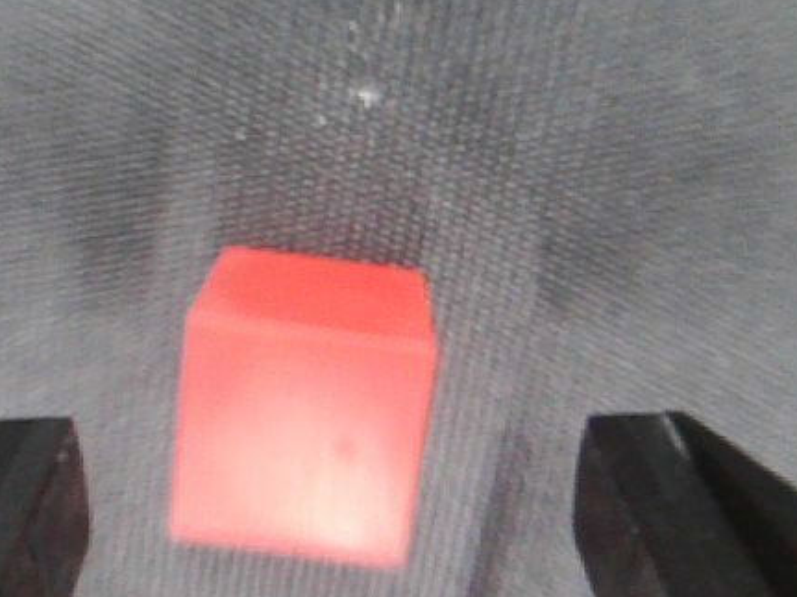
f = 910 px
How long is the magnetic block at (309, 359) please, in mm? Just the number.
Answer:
49
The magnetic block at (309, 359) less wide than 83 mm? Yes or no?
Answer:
yes
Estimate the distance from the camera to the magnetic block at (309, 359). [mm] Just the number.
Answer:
122
